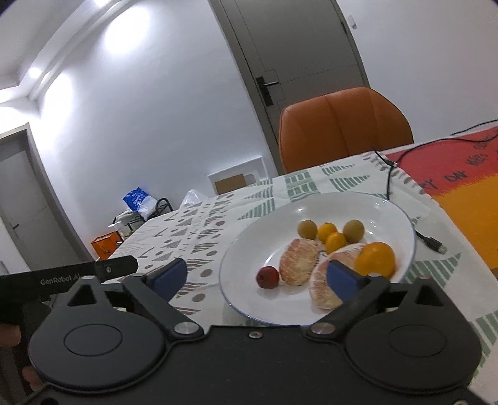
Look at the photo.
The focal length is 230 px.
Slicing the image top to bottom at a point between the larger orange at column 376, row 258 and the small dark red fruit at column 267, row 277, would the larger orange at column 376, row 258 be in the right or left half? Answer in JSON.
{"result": "right"}
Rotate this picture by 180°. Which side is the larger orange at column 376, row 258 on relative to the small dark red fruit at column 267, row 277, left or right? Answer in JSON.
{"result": "left"}
